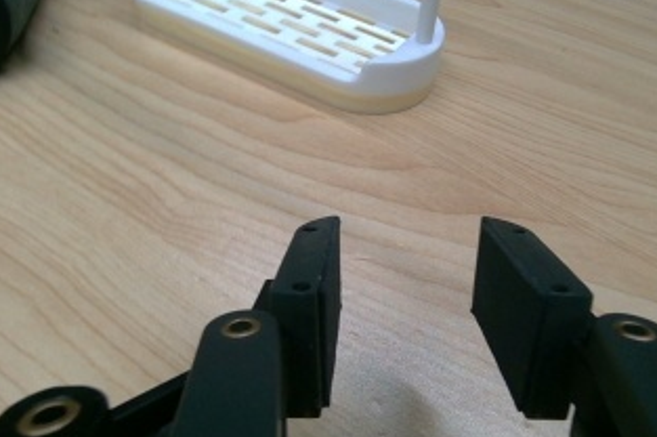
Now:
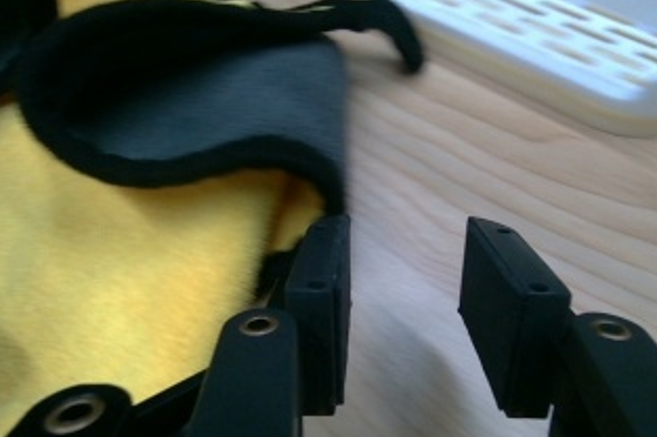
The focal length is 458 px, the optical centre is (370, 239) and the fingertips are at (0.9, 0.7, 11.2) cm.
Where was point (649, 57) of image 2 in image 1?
[380, 48]
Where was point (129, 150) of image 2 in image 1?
out of view
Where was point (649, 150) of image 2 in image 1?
[382, 123]
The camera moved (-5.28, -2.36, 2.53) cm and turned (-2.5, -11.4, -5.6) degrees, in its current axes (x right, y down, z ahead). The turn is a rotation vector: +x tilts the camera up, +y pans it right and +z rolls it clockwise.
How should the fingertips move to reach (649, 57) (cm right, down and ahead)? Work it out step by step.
In image 1: (380, 48)
Lens distortion: small
With the camera's turn undone = (380, 48) rotated by (2.5, 11.4, 5.6) degrees = (495, 25)
Parallax in x = 495 − 649 = -154 px
Pixels from centre = 495 − 370 = 125 px
Depth = (focal length × move right − pixels from centre × move ahead) ÷ parallax = (458 × (-5.28) − 125 × 2.53) ÷ (-154) = (-2418.24 − 316.25) ÷ (-154) = -2734.49 ÷ (-154) = 17.8 cm
Right of the camera ≈ 11.0 cm
Down from the camera ≈ -7.1 cm
Offset = (right, down, depth) − fingertips = (11.0, -7.1, 17.8) − (0.9, 0.7, 11.2) = (10.1, -7.8, 6.6) cm
Is that point where the fingertips would close? no
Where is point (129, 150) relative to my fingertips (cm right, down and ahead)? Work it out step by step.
In image 1: out of view, so can't triangulate
Depth by eye ≈ 9.3 cm
Right of the camera = (x − centre x) × depth ÷ focal length = (129 − 370) × 9.3 ÷ 458 = -4.9 cm
Down from the camera = (y − centre y) × depth ÷ focal length = (150 − 239) × 9.3 ÷ 458 = -1.8 cm
Offset = (right, down, depth) − fingertips = (-4.9, -1.8, 9.3) − (0.9, 0.7, 11.2) = (-5.8, -2.5, -1.9) cm
Is that point where the fingertips would close? no
